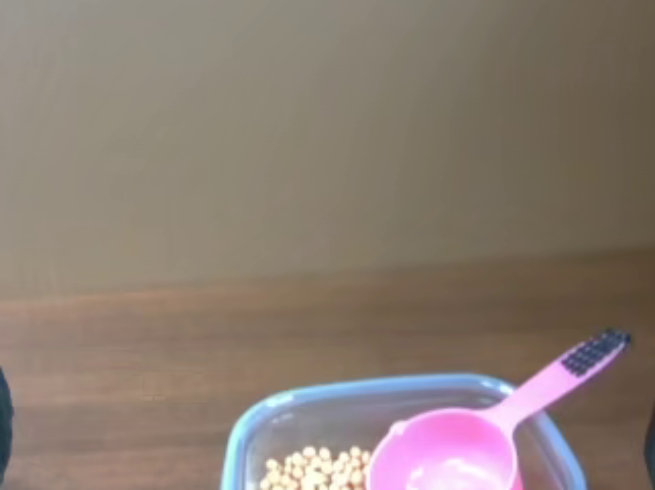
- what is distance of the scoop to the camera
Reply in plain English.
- The scoop sits about 0.339 meters away.
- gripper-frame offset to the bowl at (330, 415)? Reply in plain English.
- Move 0.002 meters left, 0.195 meters down and 0.194 meters forward.
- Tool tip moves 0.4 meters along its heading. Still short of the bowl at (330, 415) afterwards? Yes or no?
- No
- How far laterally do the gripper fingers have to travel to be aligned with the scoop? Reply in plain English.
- Maybe 0.057 meters right.
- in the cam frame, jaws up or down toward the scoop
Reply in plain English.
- The answer is down.
